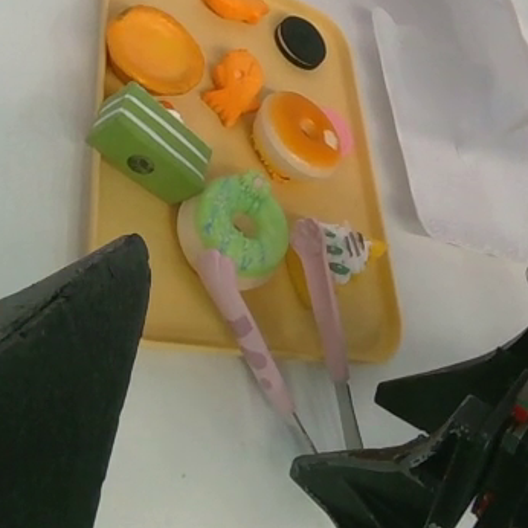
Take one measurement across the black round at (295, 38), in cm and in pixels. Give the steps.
Real size ≈ 4.5 cm
Opposite edges: (280, 23), (320, 63)
Apparent size = √((320 − 280)² + (63 − 23)²) = 57 px
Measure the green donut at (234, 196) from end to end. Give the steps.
Real size ≈ 6.3 cm
Opposite edges: (218, 178), (267, 275)
Apparent size = √((267 − 218)² + (275 − 178)²) = 109 px
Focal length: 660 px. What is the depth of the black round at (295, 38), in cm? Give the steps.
Depth = focal length × real size ÷ apparent size = 660 × 4.5 ÷ 57 = 52.1 cm
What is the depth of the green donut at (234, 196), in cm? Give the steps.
Depth = focal length × real size ÷ apparent size = 660 × 6.3 ÷ 109 = 38.1 cm
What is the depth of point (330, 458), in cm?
30.7
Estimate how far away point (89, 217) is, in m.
0.343
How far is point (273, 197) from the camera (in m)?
0.447
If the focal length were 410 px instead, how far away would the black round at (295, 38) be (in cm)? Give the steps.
Depth = focal length × real size ÷ apparent size = 410 × 4.5 ÷ 57 = 32.4 cm
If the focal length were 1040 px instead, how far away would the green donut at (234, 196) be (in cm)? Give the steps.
Depth = focal length × real size ÷ apparent size = 1040 × 6.3 ÷ 109 = 60.1 cm
